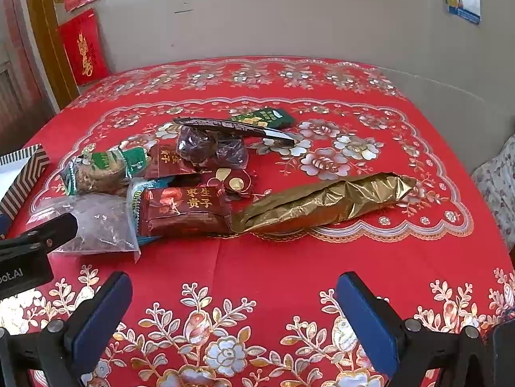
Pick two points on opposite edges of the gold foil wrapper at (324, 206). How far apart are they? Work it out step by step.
Physical span ~ 3.6 cm
Endpoints: (320, 181), (328, 224)
Apparent span = sqrt((328 - 320)**2 + (224 - 181)**2) = 44 px
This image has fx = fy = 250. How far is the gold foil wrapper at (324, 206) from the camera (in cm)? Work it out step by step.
Distance = focal length * physical span / apparent span = 250 * 3.6 / 44 = 20.5 cm
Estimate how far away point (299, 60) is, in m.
0.549
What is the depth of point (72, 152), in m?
0.335
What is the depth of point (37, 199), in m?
0.264
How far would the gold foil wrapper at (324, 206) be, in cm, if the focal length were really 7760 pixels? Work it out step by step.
Distance = focal length * physical span / apparent span = 7760 * 3.6 / 44 = 634.9 cm
